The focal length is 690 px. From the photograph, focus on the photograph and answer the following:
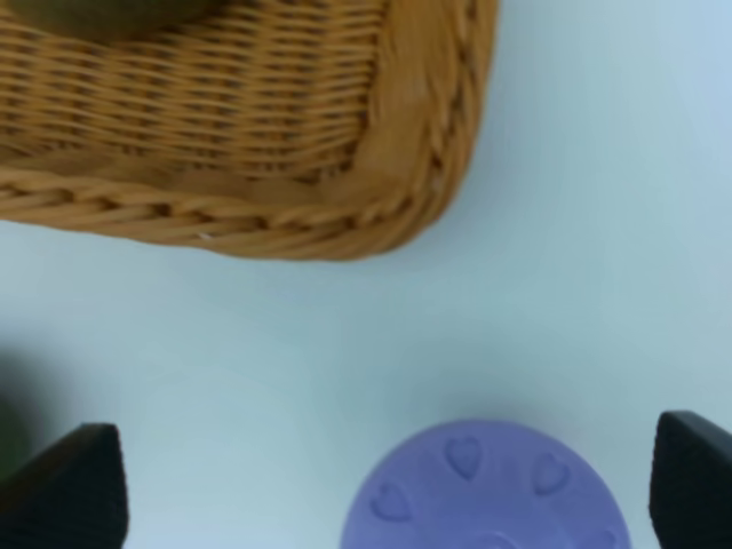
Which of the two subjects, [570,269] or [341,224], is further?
[570,269]

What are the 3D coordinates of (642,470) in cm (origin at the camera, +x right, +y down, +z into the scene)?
(9.7, 6.8, 25.0)

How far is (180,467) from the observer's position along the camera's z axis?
0.25 m

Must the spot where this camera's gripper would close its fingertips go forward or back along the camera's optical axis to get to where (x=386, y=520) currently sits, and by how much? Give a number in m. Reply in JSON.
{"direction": "forward", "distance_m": 0.069}

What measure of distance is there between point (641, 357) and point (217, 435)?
15.5 cm

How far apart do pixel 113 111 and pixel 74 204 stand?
2.55 inches

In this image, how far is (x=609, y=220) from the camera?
0.26 m

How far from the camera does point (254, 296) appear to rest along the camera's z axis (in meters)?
0.26

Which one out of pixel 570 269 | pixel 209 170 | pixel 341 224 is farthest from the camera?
pixel 570 269

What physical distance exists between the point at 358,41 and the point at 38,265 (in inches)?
5.58

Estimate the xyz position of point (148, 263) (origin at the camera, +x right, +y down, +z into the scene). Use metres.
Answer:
(-0.081, -0.005, 0.258)

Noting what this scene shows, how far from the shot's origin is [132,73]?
0.24m

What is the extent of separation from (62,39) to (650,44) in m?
0.22

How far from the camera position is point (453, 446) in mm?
192

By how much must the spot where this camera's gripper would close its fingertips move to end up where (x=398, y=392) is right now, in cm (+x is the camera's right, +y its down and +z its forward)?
(0.8, 1.2, 13.2)

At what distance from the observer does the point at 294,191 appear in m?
0.22

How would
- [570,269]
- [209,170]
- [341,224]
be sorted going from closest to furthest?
1. [341,224]
2. [209,170]
3. [570,269]

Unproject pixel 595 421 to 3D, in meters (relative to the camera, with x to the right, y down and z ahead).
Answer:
(0.081, 0.052, 0.252)

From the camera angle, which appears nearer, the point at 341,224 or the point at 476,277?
the point at 341,224

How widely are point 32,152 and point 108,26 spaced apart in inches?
1.93

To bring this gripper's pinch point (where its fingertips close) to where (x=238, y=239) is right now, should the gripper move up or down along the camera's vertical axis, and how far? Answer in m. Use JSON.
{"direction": "up", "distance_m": 0.040}

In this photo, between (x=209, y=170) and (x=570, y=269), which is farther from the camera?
(x=570, y=269)

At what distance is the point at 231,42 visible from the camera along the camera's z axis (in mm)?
246

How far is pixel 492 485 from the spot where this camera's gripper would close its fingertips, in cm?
8.0

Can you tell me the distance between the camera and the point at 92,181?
0.19 m

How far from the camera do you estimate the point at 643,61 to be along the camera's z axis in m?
0.27

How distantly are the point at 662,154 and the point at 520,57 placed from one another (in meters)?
0.07
